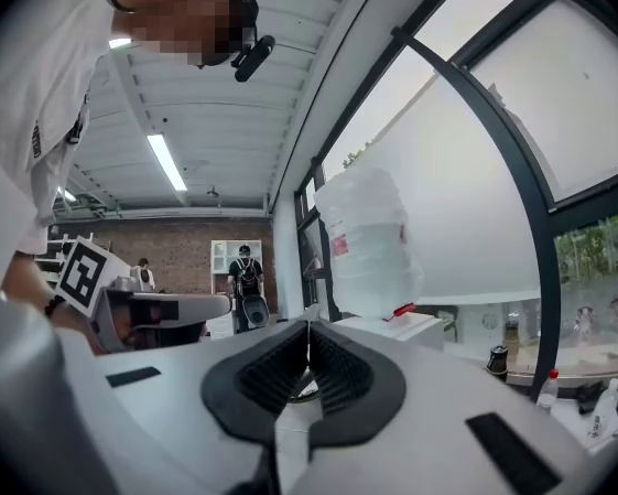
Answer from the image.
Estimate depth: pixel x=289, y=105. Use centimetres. 152 cm
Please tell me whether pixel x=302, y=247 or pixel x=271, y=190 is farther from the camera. Pixel x=271, y=190
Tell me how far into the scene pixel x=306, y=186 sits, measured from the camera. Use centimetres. 269 cm
